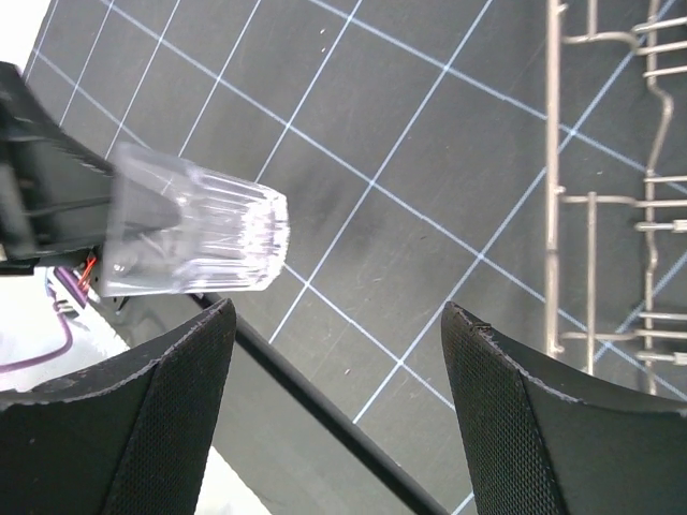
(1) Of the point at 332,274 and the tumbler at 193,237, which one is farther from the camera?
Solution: The farther one is the point at 332,274.
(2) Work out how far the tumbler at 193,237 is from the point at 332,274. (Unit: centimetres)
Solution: roughly 17.6 cm
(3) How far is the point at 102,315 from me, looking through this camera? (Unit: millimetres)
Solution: 495 mm or so.
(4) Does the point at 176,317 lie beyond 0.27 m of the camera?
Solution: Yes
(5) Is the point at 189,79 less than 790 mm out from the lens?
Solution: Yes
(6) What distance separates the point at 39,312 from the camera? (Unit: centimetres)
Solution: Close to 55.1 cm.
